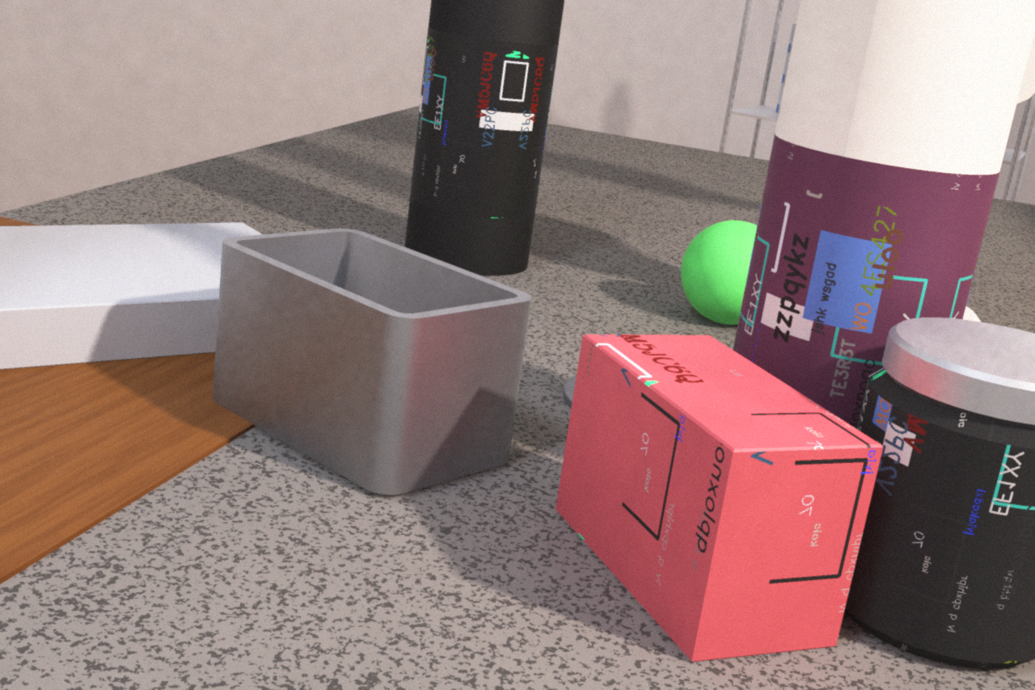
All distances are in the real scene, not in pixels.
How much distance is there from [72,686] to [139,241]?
0.385 meters

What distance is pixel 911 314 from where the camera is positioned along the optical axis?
0.478 meters

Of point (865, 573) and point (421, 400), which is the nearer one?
point (865, 573)

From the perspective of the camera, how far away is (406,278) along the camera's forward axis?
0.572 meters

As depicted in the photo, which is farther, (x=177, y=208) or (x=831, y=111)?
(x=177, y=208)

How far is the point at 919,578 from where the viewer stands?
0.420 metres

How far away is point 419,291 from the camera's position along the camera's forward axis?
56.7 cm

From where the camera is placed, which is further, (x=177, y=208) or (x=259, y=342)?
(x=177, y=208)

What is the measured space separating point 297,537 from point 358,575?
3.4 centimetres

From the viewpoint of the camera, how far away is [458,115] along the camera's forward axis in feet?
2.679

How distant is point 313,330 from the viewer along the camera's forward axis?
19.93 inches

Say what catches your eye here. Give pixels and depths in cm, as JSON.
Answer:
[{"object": "bin", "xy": [369, 356], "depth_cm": 48.4}]

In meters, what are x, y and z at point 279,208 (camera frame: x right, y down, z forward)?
(-0.183, -0.105, 0.962)

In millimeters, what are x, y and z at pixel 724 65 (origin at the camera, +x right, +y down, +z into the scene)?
(715, -964, 4330)

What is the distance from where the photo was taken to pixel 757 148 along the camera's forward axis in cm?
447.6

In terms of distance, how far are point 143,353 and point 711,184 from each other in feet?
2.813

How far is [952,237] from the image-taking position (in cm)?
47.3

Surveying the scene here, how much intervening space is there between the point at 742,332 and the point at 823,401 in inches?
1.88
